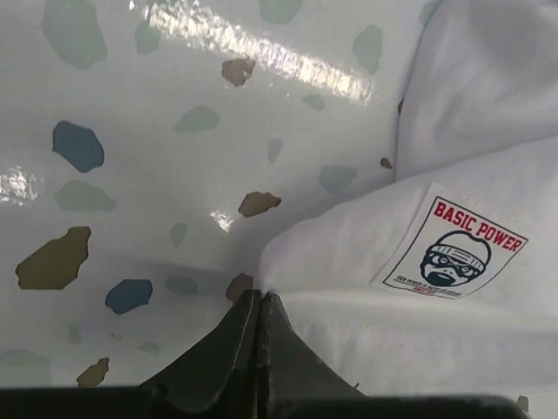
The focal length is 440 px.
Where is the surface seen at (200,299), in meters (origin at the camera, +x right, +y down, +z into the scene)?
(-0.028, 0.032, 0.157)

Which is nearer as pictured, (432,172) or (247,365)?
(247,365)

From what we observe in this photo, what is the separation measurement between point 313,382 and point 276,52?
0.104 m

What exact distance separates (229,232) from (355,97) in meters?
0.065

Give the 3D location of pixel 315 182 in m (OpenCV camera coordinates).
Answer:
(0.013, -0.010, 0.160)

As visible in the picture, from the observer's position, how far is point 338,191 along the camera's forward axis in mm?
165

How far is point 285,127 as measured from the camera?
0.150 m

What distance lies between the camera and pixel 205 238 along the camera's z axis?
151 mm

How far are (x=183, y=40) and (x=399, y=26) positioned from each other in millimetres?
75

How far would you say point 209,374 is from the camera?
0.080 m

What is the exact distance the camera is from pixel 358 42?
15.1 cm

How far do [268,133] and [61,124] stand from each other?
6.2 cm

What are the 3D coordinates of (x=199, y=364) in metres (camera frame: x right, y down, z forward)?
(-0.015, 0.030, 0.084)

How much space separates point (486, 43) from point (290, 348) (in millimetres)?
126

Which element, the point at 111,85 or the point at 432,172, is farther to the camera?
the point at 432,172

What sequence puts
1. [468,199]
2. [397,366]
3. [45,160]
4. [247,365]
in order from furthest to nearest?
[397,366]
[468,199]
[45,160]
[247,365]

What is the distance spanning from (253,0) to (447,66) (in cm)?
7.2

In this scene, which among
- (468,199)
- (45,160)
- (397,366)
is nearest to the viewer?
(45,160)

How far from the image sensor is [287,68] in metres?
0.144

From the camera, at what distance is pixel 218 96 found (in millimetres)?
139

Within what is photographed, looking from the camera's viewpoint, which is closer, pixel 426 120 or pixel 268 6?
pixel 268 6

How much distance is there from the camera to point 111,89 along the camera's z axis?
0.128 meters

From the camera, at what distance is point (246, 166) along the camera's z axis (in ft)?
0.489
